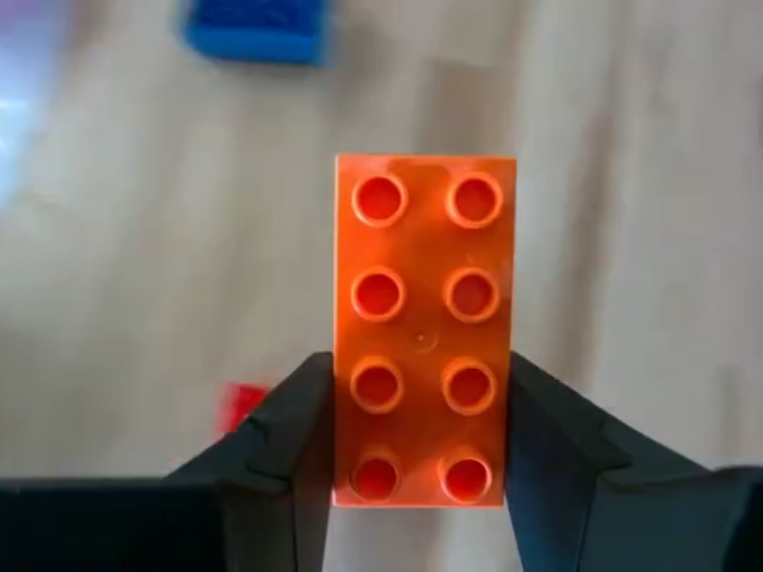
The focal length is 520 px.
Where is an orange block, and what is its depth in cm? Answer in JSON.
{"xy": [425, 207], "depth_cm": 9.1}
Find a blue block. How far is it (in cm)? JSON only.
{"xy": [259, 30], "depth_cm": 22.7}
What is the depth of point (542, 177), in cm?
21.9
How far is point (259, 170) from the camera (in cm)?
23.7
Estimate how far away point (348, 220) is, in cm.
9.2
